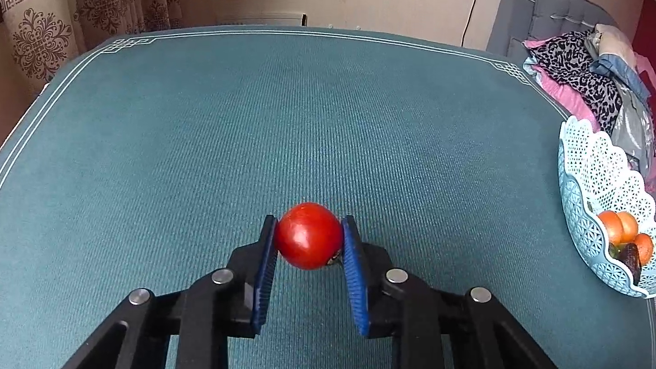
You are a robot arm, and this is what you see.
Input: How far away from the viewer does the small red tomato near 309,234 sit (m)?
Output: 0.107
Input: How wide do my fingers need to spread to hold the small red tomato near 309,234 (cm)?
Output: 2.6
